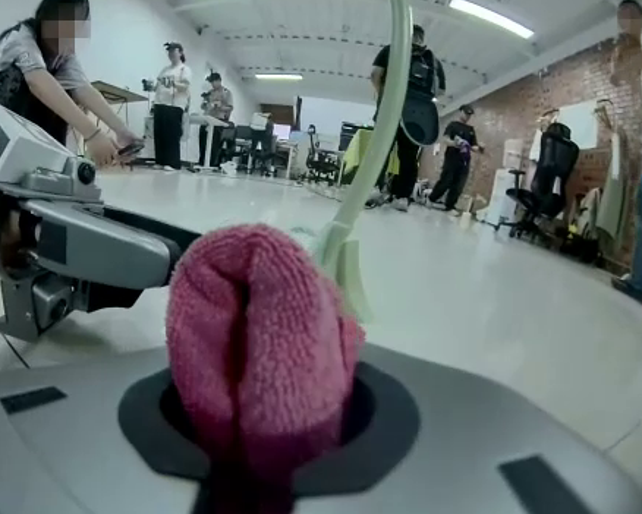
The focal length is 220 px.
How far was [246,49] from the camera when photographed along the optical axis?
135.63 inches

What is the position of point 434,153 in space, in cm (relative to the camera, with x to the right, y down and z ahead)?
(333.1, -278.9, 566.2)

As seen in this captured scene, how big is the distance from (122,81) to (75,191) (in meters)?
3.581

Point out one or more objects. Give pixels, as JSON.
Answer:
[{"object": "handle", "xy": [390, 66]}, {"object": "cloth", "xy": [257, 330]}]

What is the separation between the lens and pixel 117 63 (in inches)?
53.40

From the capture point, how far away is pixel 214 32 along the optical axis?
8.902ft

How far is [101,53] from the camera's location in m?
1.069

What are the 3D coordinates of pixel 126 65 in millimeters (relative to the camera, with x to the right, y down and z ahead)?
(-2493, -2524, 1491)

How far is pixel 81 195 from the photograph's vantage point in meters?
0.098

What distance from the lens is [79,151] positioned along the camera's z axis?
1.355 meters

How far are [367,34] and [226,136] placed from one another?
3.672m

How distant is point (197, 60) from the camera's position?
108.59 inches

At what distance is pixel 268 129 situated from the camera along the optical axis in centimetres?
372.4
